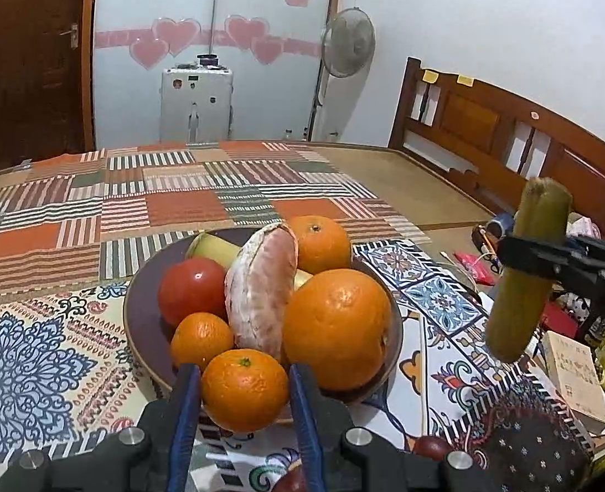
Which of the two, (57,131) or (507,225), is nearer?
(507,225)

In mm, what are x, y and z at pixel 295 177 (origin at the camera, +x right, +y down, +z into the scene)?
(-17, -213, 1048)

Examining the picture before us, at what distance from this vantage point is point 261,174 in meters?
1.02

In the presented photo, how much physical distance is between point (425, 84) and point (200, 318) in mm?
1700

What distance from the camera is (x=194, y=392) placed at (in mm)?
97

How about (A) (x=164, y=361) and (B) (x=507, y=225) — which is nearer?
(A) (x=164, y=361)

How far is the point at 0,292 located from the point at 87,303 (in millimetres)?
404

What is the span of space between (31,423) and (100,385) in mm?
53

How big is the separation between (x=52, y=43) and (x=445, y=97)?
2.45 m

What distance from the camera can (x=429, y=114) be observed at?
1513 mm

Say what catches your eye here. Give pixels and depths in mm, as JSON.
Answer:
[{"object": "peeled pomelo", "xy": [261, 289], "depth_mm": 192}, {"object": "dark plate", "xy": [141, 317], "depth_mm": 198}, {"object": "patchwork mat", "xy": [158, 206], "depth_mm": 752}, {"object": "tomato", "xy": [192, 290], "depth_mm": 191}, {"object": "wooden headboard", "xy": [495, 134], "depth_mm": 1205}, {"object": "small mandarin", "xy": [245, 390], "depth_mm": 107}]

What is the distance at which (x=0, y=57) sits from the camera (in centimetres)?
138.9

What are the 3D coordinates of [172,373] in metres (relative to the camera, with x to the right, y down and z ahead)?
(-0.071, 0.070, 0.169)

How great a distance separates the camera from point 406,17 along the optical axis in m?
1.48

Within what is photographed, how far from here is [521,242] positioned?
15.8 cm

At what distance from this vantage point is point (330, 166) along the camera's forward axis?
3.999 feet

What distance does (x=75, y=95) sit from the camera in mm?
1866

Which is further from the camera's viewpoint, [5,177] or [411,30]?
[411,30]
